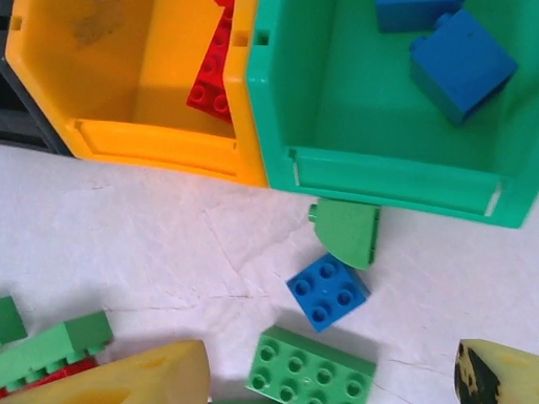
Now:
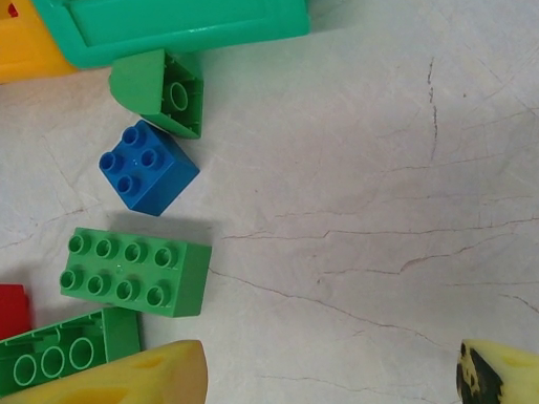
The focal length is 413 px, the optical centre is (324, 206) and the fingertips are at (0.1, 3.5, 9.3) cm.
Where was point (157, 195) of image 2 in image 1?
[338, 318]
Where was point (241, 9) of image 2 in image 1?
[462, 200]
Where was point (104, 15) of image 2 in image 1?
[326, 168]
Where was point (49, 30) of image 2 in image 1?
[266, 164]
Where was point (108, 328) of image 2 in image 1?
out of view
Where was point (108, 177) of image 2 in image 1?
[297, 299]
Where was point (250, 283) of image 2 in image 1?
out of view
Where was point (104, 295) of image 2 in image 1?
out of view
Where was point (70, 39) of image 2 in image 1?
[285, 175]
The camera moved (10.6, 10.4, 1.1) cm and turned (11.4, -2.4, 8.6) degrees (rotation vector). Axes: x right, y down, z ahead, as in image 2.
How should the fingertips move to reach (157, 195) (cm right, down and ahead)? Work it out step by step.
In image 1: (338, 318)
Lens distortion: small
With the camera's turn undone = (338, 318) rotated by (-11.4, 2.4, -8.6) degrees = (382, 408)
Parallax in x = 382 − 157 = 225 px
Pixels from centre = 382 − 324 = 58 px
Depth = (focal length × move right − pixels from centre × move ahead) ÷ parallax = (413 × 10.6 − 58 × 1.1) ÷ 225 = (4377.8 − 63.8) ÷ 225 = 4314 ÷ 225 = 19.2 cm
Right of the camera = (x − centre x) × depth ÷ focal length = (157 − 324) × 19.2 ÷ 413 = -7.8 cm
Down from the camera = (y − centre y) × depth ÷ focal length = (195 − 206) × 19.2 ÷ 413 = -0.5 cm
From the fingertips = (right, down, depth) − fingertips = (-7.8, -0.5, 19.2) − (0.1, 3.5, 9.3) = (-7.9, -4.0, 9.9) cm
Between the fingers? no
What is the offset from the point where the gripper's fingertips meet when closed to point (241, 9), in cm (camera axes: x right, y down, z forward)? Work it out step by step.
In image 1: (462, 200)
Lens distortion: small
With the camera's turn undone = (462, 200) rotated by (-11.4, 2.4, -8.6) degrees = (487, 261)
Parallax in y = 261 − 9 = 252 px
Pixels from centre = 261 − 206 = 55 px
Depth = (focal length × move down − pixels from centre × move ahead) ÷ parallax = (413 × 10.4 − 55 × 1.1) ÷ 252 = (4295.2 − 60.5) ÷ 252 = 4234.7 ÷ 252 = 16.8 cm
Right of the camera = (x − centre x) × depth ÷ focal length = (241 − 324) × 16.8 ÷ 413 = -3.4 cm
Down from the camera = (y − centre y) × depth ÷ focal length = (9 − 206) × 16.8 ÷ 413 = -8.0 cm
From the fingertips = (right, down, depth) − fingertips = (-3.4, -8.0, 16.8) − (0.1, 3.5, 9.3) = (-3.5, -11.5, 7.5) cm
Between the fingers? no
